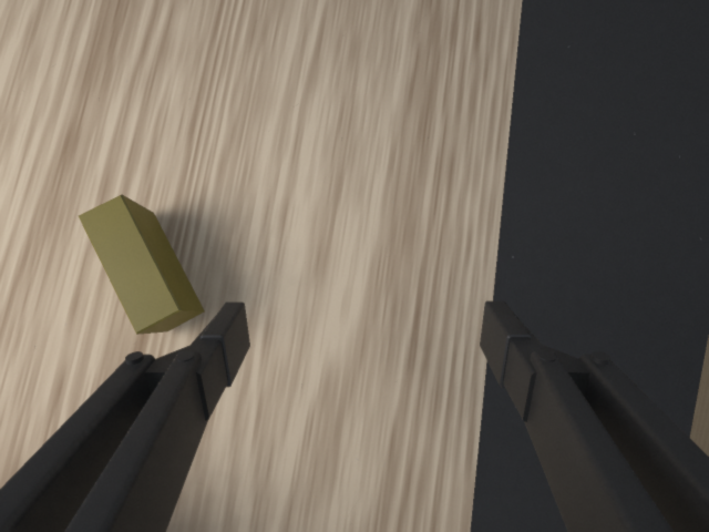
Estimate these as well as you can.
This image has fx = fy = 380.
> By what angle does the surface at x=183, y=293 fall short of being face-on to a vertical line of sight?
90°
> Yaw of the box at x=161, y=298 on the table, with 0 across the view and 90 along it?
61°
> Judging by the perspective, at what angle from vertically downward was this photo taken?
8°
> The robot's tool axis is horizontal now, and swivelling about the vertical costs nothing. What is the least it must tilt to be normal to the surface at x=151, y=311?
90°
